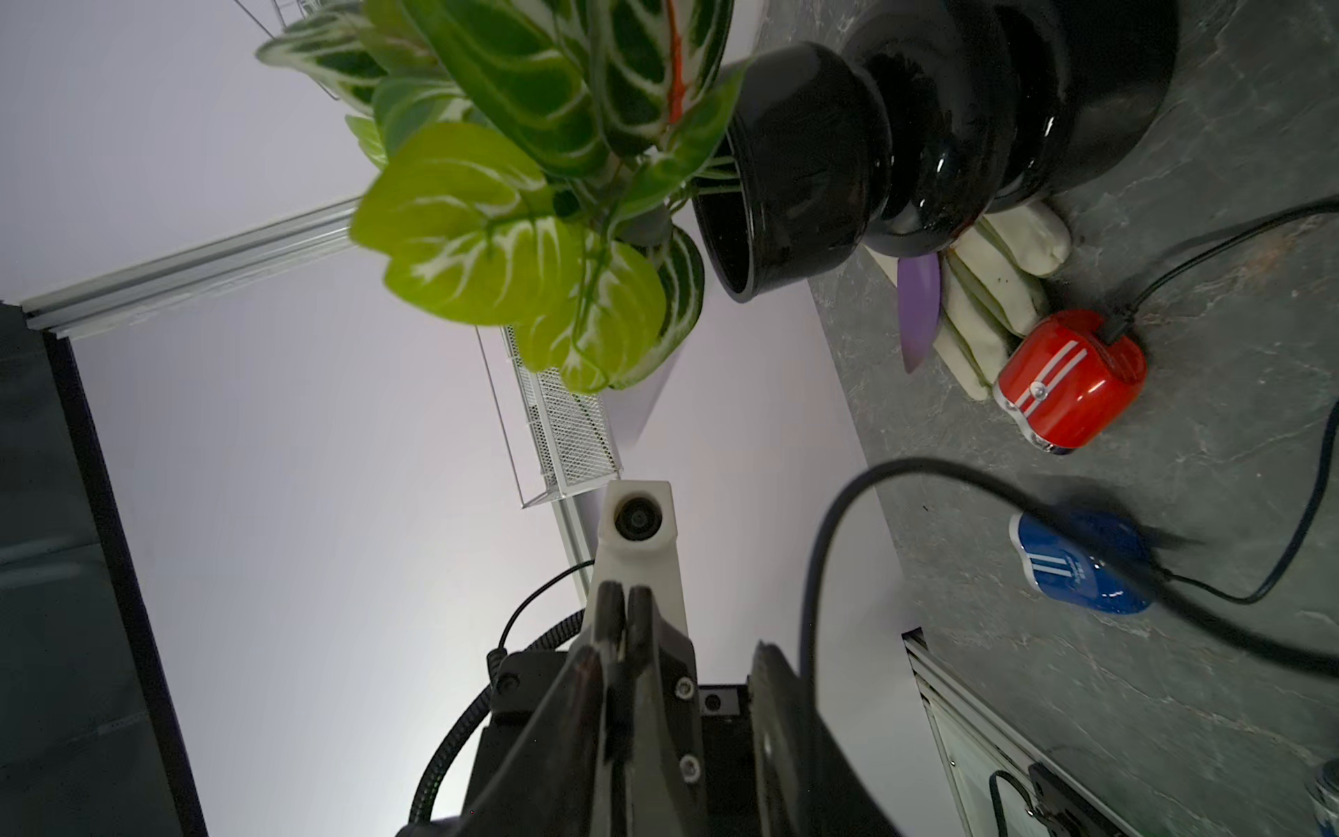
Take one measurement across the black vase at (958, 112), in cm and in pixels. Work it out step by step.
Actual span ≈ 17.8 cm
Endpoints: (738, 169), (1174, 57)
Apparent span = √((1174 − 738)² + (169 − 57)²) = 450 px
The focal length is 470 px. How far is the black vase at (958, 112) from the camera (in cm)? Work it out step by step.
Distance = focal length × actual span / apparent span = 470 × 17.8 / 450 = 18.6 cm
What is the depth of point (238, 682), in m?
0.603
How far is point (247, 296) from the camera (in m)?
0.617
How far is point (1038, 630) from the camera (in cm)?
36.0
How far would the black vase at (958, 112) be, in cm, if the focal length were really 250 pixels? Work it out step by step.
Distance = focal length × actual span / apparent span = 250 × 17.8 / 450 = 9.9 cm
